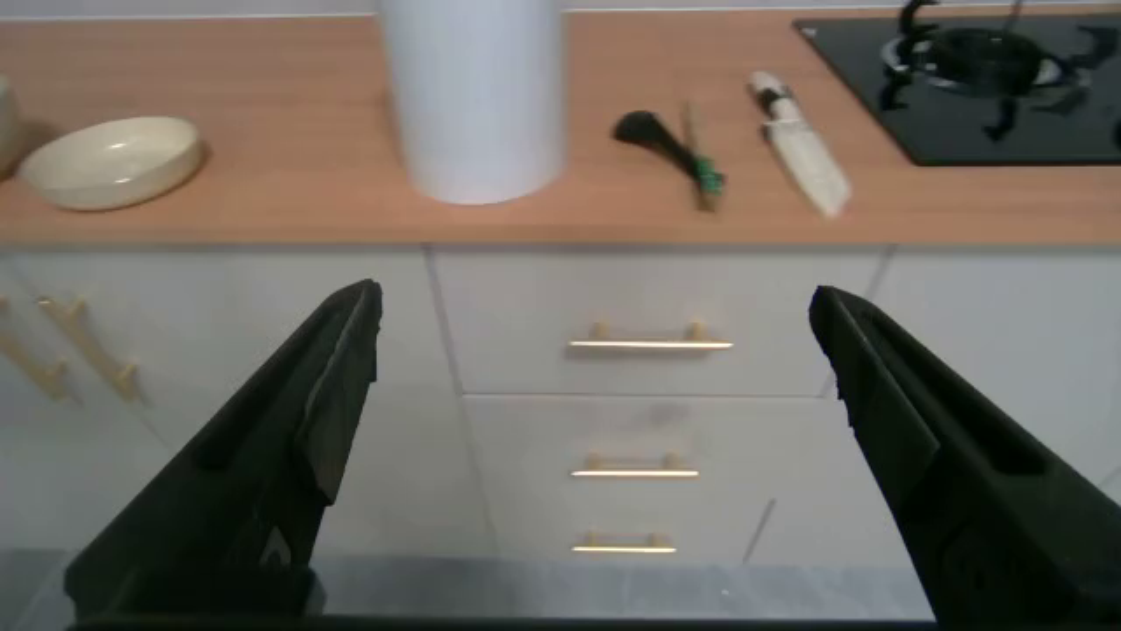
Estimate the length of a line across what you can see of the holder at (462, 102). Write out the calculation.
True size ≈ 11.9 cm
Edge pixels: (394, 102), (564, 102)
Size in the image = 564 − 394 = 170 px
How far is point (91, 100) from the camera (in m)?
0.564
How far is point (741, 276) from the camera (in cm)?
44.2
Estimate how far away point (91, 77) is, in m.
0.609
